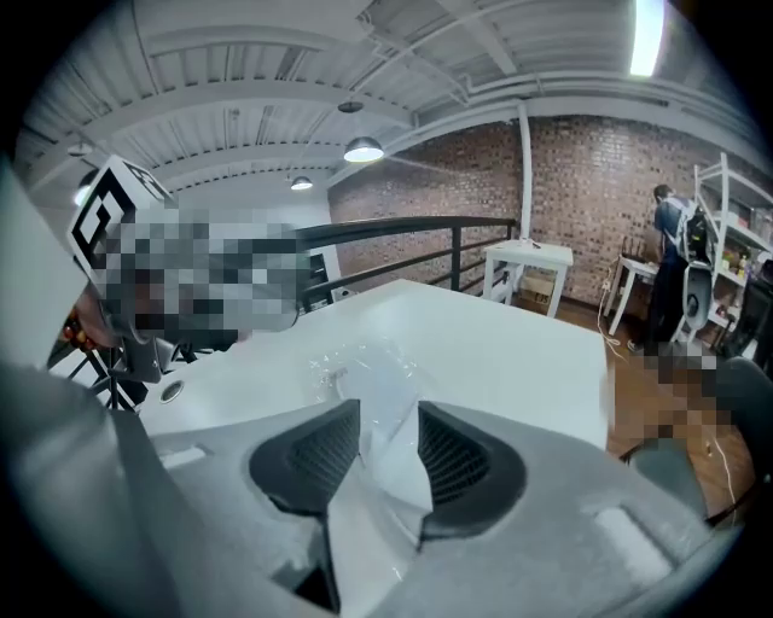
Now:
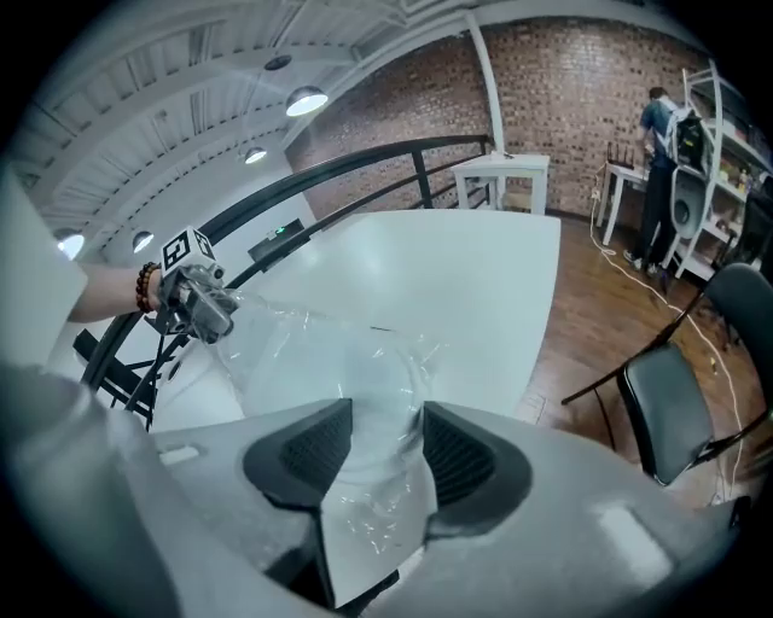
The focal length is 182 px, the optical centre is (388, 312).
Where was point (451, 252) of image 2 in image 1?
[523, 361]
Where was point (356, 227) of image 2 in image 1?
[411, 298]
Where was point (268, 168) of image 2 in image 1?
[309, 200]
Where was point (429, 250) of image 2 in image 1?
[501, 353]
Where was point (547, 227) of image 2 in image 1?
[593, 344]
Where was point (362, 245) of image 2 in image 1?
[426, 325]
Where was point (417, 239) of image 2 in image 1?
[485, 336]
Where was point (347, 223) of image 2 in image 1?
[397, 289]
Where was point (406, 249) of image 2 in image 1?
[478, 345]
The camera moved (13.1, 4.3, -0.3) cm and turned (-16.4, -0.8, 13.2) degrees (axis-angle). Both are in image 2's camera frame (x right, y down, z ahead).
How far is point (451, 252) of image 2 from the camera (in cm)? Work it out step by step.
In image 1: (523, 361)
Lens distortion: too large to triangulate
Depth by eye ≈ 25.5 cm
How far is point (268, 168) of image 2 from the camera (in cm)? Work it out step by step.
In image 1: (309, 200)
Lens distortion: too large to triangulate
Depth by eye ≈ 385.6 cm
